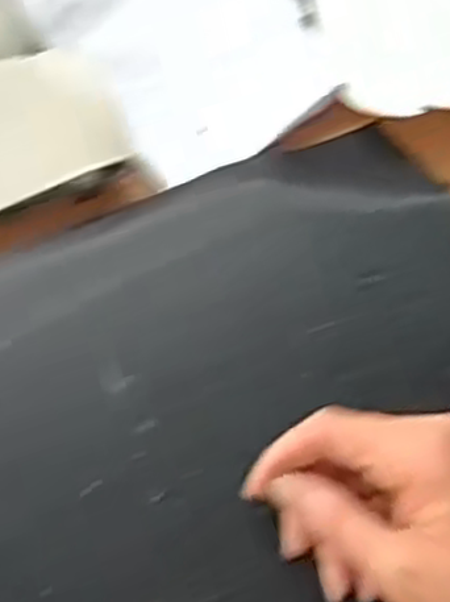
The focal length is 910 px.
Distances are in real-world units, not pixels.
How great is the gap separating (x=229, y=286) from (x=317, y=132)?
0.12 meters

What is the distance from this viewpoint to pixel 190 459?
16.83 inches

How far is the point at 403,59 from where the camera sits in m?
0.53

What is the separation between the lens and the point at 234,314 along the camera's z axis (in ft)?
1.47

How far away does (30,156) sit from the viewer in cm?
45.6

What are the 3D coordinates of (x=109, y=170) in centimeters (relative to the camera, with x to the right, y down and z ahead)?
(-6.2, -7.1, 48.4)

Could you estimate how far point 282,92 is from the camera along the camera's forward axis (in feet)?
1.72

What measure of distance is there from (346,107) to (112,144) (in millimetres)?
142

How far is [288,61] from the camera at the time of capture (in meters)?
0.53

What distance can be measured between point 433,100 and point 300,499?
0.24 meters

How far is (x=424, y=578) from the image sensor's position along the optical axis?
359 millimetres

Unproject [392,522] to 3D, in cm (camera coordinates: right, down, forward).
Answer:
(6.6, 8.6, 37.5)

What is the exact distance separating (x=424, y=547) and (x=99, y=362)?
0.17 m

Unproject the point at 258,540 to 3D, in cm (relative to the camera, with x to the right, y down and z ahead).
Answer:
(1.5, 10.5, 42.2)

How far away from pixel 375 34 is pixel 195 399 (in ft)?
0.84

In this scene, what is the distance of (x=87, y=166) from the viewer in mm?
468

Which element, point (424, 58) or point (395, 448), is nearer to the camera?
point (395, 448)

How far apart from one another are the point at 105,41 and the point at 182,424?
0.769ft

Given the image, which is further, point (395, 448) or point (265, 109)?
point (265, 109)

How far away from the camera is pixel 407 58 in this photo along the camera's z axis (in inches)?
20.87
